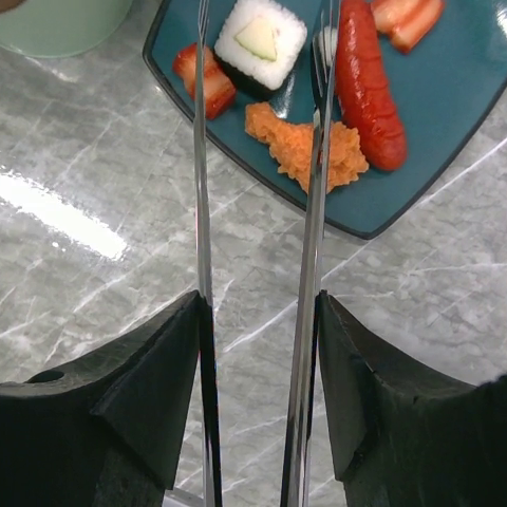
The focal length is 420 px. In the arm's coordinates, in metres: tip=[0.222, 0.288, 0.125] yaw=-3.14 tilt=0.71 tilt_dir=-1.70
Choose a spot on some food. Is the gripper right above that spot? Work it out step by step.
Food: at (289, 139)
Going straight down, the gripper lands at: (245, 249)
Gap right in the image ≈ 0.022 m
Gap up in the image ≈ 0.064 m
Image right, in the arm's axes = (cos(yaw), sin(yaw)) = (cos(-3.14), sin(-3.14)) = (-1.000, -0.002)
Image up, in the arm's axes = (-sin(yaw), cos(yaw)) = (0.002, -1.000)
Move = gap right * image right + gap up * image up = 0.022 * (-1.000, -0.002) + 0.064 * (0.002, -1.000) = (-0.022, -0.064) m
Goal = tip + move = (0.222, 0.288) + (-0.022, -0.064) = (0.200, 0.224) m
Length of the move = sqrt((-0.022)^2 + (-0.064)^2) = 0.068 m
Lined up (within 0.02 m)? 0.068 >= 0.02, so no
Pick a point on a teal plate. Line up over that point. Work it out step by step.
Teal plate: at (451, 79)
Going straight down, the gripper lands at: (245, 249)
Gap right in the image ≈ 0.124 m
Gap up in the image ≈ 0.103 m
Image right, in the arm's axes = (cos(yaw), sin(yaw)) = (cos(-3.14), sin(-3.14)) = (-1.000, -0.002)
Image up, in the arm's axes = (-sin(yaw), cos(yaw)) = (0.002, -1.000)
Move = gap right * image right + gap up * image up = 0.124 * (-1.000, -0.002) + 0.103 * (0.002, -1.000) = (-0.124, -0.103) m
Goal = tip + move = (0.222, 0.288) + (-0.124, -0.103) = (0.098, 0.185) m
Length of the move = sqrt((-0.124)^2 + (-0.103)^2) = 0.161 m
Lined up before moving (within 0.02 m)? 0.161 >= 0.02, so no
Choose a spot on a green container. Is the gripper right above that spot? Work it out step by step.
Green container: at (43, 29)
Going straight down, the gripper lands at: (245, 249)
Gap right in the image ≈ -0.094 m
Gap up in the image ≈ 0.112 m
Image right, in the arm's axes = (cos(yaw), sin(yaw)) = (cos(-3.14), sin(-3.14)) = (-1.000, -0.002)
Image up, in the arm's axes = (-sin(yaw), cos(yaw)) = (0.002, -1.000)
Move = gap right * image right + gap up * image up = -0.094 * (-1.000, -0.002) + 0.112 * (0.002, -1.000) = (0.094, -0.112) m
Goal = tip + move = (0.222, 0.288) + (0.094, -0.112) = (0.316, 0.176) m
Length of the move = sqrt(0.094^2 + (-0.112)^2) = 0.146 m
Lined up (within 0.02 m)? 0.146 >= 0.02, so no
